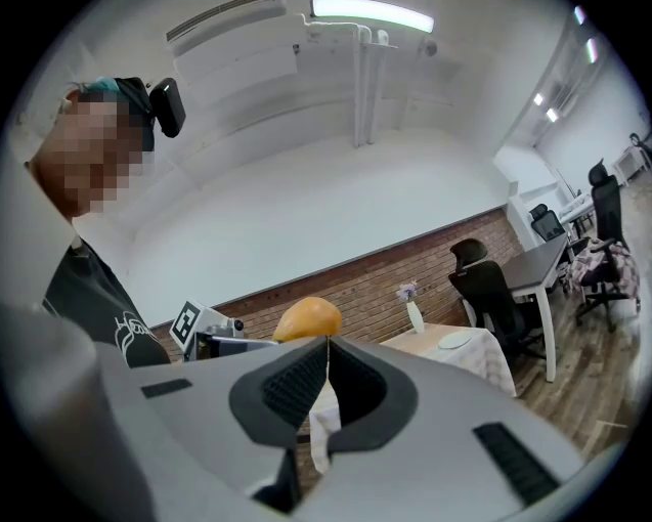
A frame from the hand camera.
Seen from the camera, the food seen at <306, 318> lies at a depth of 0.5 feet.
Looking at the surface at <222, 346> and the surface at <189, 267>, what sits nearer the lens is the surface at <222, 346>.
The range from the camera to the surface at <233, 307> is 4.4 feet.
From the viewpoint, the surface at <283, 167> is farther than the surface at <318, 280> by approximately 0.9 feet.
